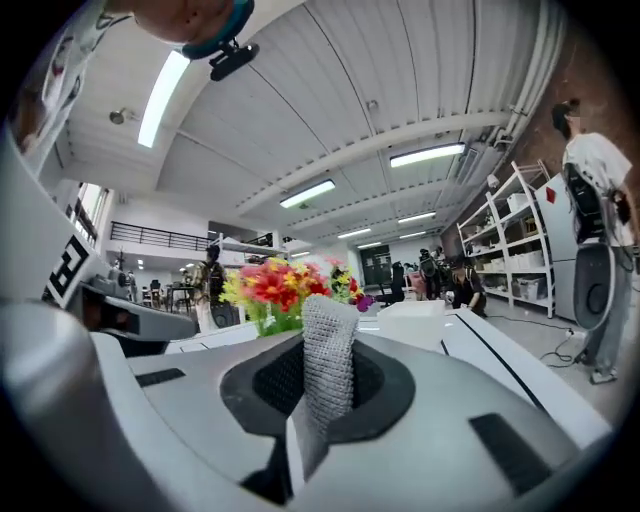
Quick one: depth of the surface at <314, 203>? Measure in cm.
396 cm
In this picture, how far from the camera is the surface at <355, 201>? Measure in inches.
159 in
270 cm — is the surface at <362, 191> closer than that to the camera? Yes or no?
no
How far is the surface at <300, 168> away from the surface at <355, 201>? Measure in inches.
79 in
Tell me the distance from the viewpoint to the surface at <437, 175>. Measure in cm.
285 cm
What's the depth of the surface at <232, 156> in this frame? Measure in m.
1.98 m
